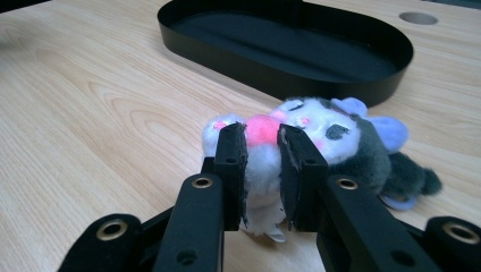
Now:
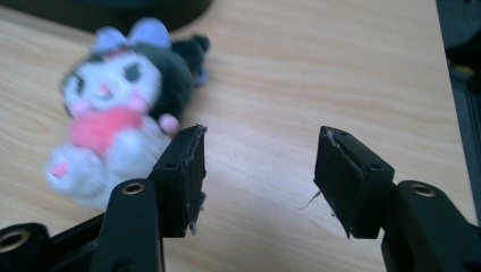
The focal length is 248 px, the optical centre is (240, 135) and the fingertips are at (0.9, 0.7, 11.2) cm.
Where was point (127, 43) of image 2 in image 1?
[360, 116]
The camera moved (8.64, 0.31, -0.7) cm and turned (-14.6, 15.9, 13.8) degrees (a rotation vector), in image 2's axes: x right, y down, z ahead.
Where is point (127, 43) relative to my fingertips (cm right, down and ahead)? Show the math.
Match in image 1: (360, 116)
Lens distortion: small
With the camera's turn undone = (360, 116) rotated by (14.6, -15.9, -13.8) degrees = (273, 34)
Shift in x = 273 - 127 = 146 px
Pixels from centre = 273 - 240 = 33 px
Depth = (focal length * move right - pixels from centre * move ahead) / shift = (248 * 8.64 - 33 * (-0.7)) / 146 = (2142.72 - (-23.1)) / 146 = 2165.82 / 146 = 14.8 cm
Right of the camera = (x - centre x) * depth / focal length = (127 - 240) * 14.8 / 248 = -6.7 cm
Down from the camera = (y - centre y) * depth / focal length = (43 - 135) * 14.8 / 248 = -5.5 cm
Offset = (right, down, depth) - fingertips = (-6.7, -5.5, 14.8) - (0.9, 0.7, 11.2) = (-7.6, -6.2, 3.6) cm
Is that point where the fingertips would close? no
